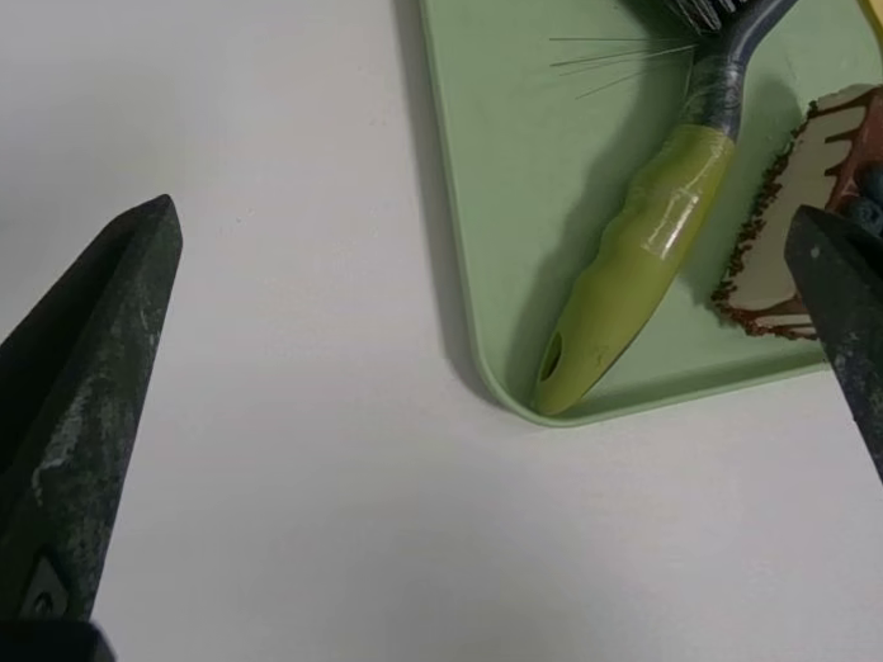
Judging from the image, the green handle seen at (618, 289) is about 116 millimeters long.
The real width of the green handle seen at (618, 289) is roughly 27 millimeters.
